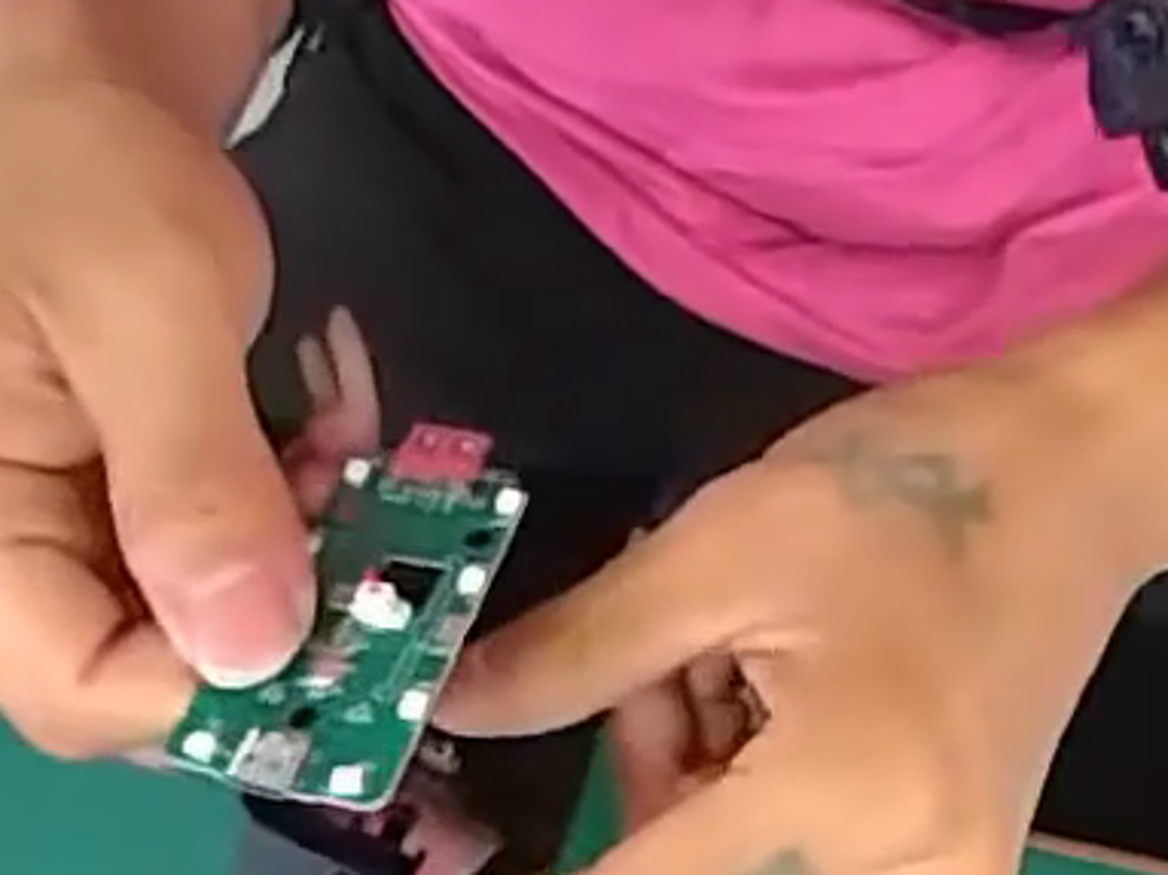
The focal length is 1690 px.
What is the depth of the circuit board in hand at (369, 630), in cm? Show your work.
Endpoints: (442, 424), (264, 799)
Real span ≈ 5.9 cm
Span in the image = sqrt((442 - 264)^2 + (799 - 424)^2) = 415 px
Depth = focal length * real span / span in the image = 1690 * 5.9 / 415 = 24.0 cm
